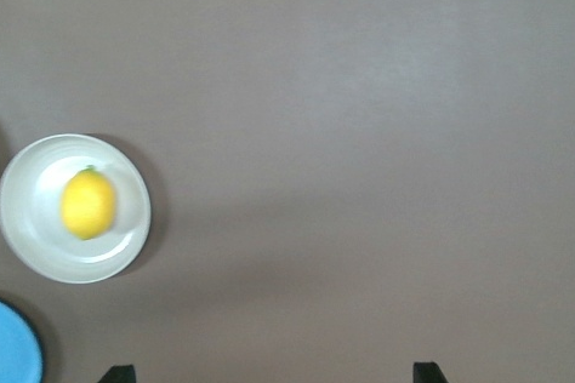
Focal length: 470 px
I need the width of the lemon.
~7.4 cm
